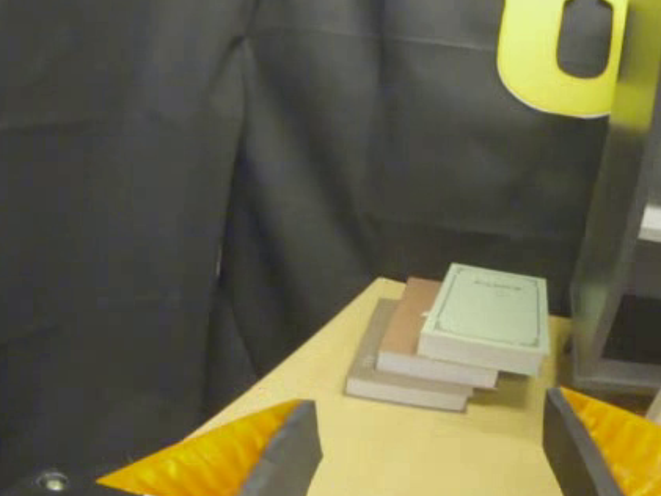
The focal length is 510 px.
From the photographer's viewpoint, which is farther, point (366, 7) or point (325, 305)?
point (325, 305)

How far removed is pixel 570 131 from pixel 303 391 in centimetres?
71.0

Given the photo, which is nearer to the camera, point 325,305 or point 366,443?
point 366,443

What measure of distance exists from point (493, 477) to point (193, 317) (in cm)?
71.6

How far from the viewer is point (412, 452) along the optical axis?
0.60 m

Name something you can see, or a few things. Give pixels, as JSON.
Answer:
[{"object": "tall grey cabinet", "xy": [631, 102]}]

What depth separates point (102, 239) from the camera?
826mm

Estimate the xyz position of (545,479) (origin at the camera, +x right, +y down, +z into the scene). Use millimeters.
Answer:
(245, 348, 532)

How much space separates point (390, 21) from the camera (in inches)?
35.93

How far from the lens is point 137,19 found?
2.386 ft

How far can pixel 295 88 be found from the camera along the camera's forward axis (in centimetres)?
98.3

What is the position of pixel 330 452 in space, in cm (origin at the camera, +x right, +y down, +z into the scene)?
(-1.2, 29.6, 59.0)

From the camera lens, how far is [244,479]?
11.6 centimetres

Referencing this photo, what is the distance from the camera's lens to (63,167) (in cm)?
72.1

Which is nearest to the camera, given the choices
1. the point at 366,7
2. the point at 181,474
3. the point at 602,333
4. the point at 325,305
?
the point at 181,474

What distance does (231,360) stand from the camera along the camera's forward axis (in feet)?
3.99

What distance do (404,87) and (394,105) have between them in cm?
4.8

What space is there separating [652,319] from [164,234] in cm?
87.0
